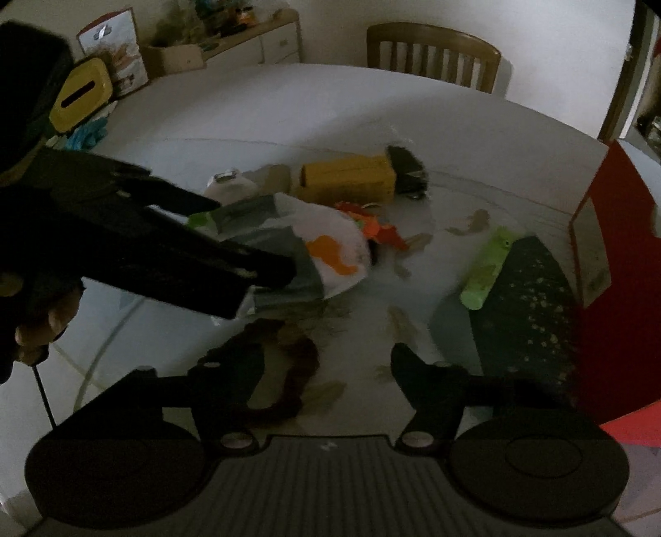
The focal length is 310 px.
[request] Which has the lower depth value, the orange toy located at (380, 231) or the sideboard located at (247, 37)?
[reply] orange toy
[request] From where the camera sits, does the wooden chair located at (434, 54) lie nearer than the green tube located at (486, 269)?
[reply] No
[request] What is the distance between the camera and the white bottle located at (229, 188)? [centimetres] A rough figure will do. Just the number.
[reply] 24
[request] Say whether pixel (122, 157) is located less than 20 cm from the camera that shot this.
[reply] No
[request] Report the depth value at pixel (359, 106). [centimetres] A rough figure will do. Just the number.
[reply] 37
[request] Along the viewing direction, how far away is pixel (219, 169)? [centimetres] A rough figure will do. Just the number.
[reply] 30
